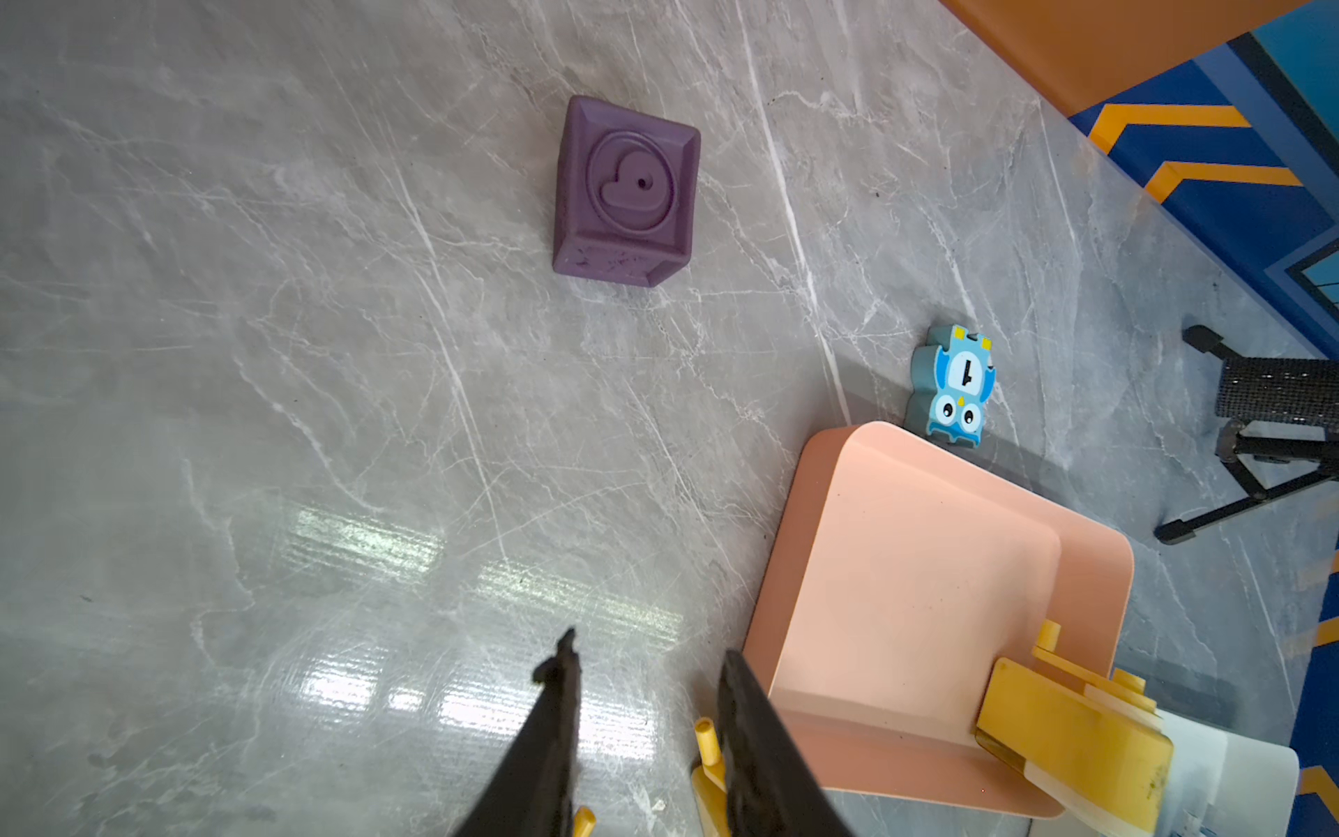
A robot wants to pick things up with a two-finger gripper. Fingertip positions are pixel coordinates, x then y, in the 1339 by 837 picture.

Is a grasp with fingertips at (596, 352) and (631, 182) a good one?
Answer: No

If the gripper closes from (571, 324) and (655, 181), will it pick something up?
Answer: No

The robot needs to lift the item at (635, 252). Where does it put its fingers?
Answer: [[557, 119], [669, 295]]

